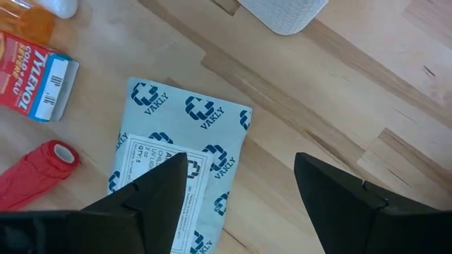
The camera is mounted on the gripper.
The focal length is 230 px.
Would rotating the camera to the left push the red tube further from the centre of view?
No.
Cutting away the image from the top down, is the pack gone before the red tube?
Yes.
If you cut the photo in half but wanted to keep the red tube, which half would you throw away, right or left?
Right.
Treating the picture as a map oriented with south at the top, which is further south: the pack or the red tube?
The pack.
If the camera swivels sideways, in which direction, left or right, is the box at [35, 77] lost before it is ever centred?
Right.
